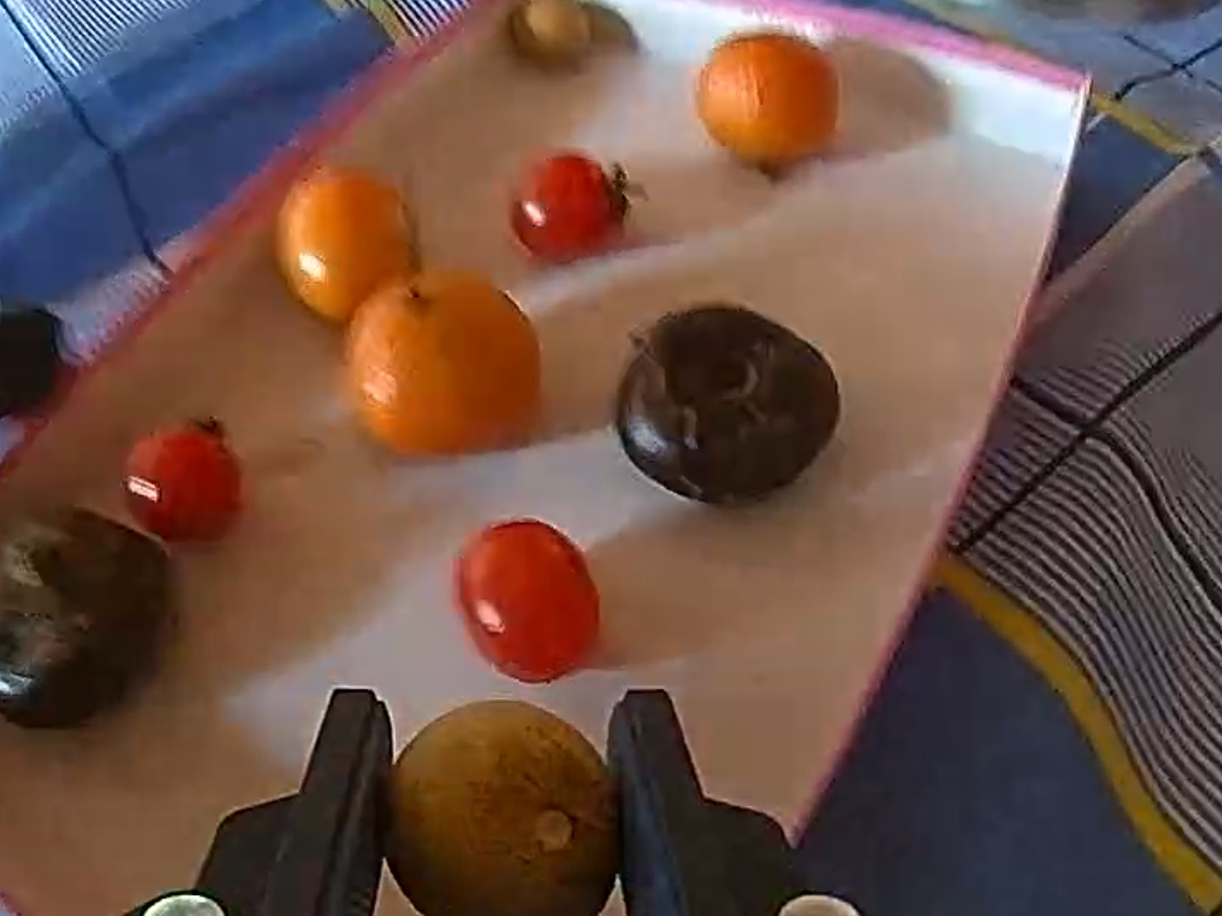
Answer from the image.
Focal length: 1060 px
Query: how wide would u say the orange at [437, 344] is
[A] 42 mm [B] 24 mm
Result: [A]
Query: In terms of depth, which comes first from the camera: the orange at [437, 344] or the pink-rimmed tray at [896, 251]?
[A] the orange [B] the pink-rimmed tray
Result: [A]
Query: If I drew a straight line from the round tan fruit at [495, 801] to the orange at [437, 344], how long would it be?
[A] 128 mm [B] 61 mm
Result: [A]
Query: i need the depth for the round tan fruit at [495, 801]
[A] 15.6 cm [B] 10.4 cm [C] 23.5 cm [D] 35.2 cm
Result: [B]
